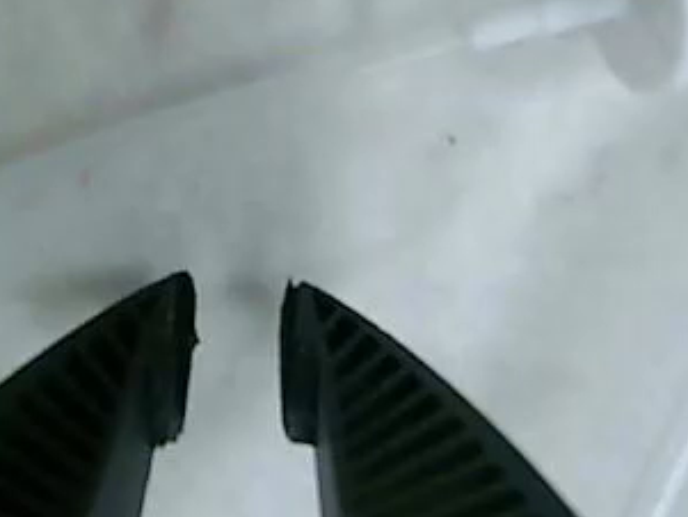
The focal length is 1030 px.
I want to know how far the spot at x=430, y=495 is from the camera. 0.095m
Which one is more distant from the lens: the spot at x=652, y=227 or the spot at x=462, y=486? The spot at x=652, y=227
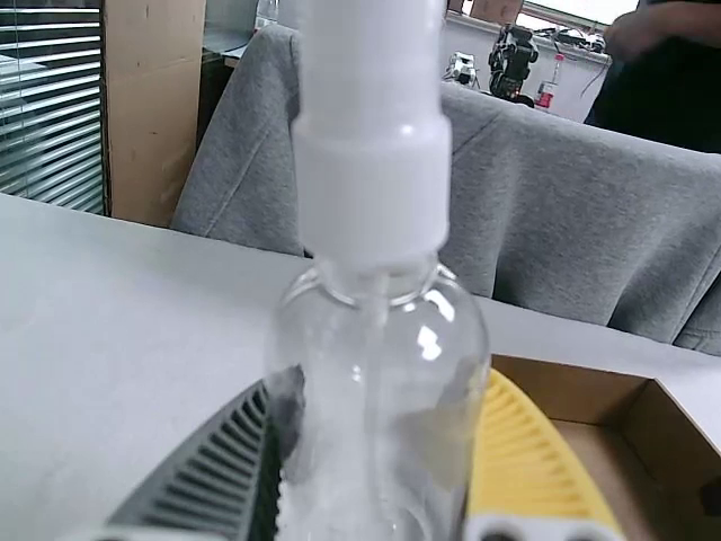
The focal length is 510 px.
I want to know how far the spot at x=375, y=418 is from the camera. 0.087m
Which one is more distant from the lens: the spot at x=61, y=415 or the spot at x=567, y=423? The spot at x=567, y=423
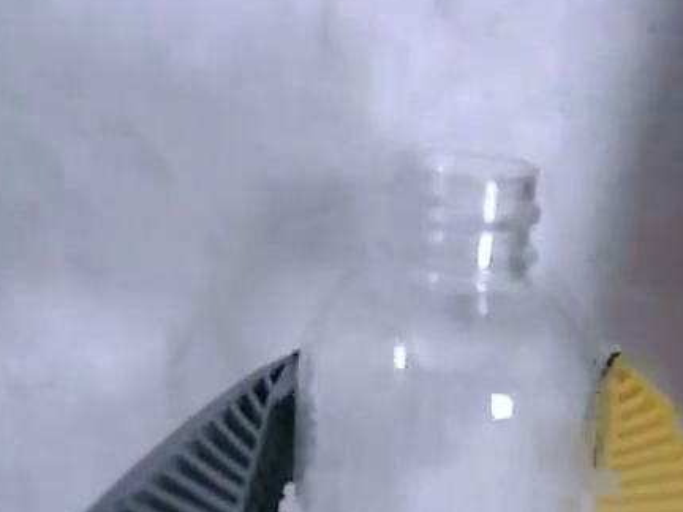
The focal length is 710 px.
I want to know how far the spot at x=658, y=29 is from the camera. 0.121m
